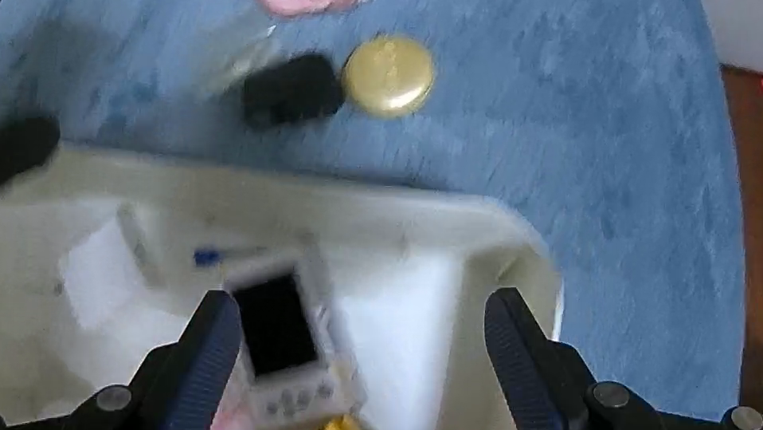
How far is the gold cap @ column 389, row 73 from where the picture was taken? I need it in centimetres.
28.0 cm.

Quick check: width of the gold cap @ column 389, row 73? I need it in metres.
0.053 m.

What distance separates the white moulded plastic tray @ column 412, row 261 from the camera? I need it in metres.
0.256 m.

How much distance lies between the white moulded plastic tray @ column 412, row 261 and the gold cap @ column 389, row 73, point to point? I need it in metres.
0.107 m.

